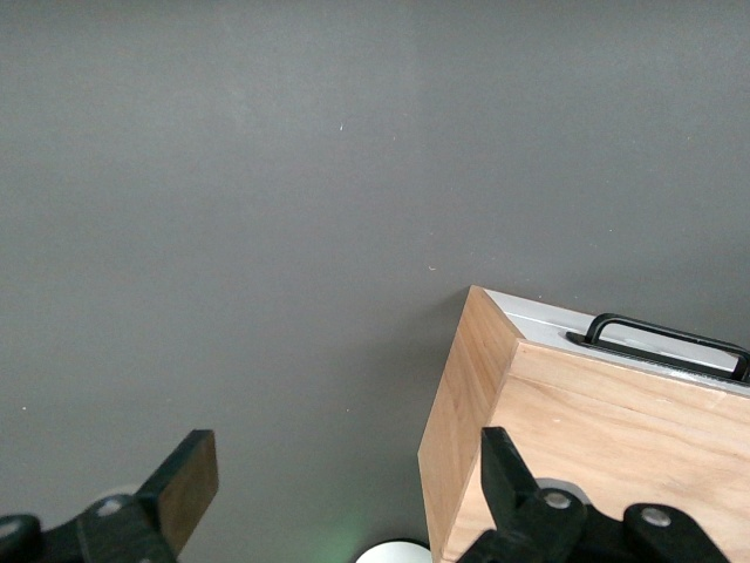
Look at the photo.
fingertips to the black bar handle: 356 mm
